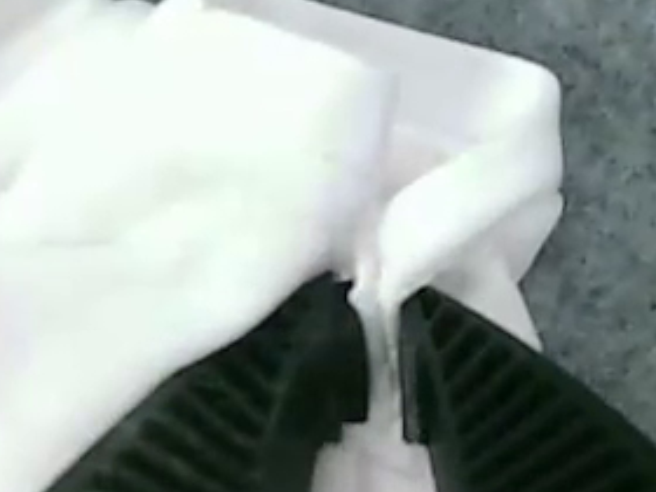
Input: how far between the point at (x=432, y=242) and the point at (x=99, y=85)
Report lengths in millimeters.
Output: Around 44 millimeters
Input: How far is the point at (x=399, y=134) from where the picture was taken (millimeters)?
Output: Around 135 millimeters
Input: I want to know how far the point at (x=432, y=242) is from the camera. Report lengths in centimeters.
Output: Around 13.2 centimeters
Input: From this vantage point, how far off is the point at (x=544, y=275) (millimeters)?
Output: Around 145 millimeters
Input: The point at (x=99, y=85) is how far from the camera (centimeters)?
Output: Around 12.9 centimeters
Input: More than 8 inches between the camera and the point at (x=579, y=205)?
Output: No
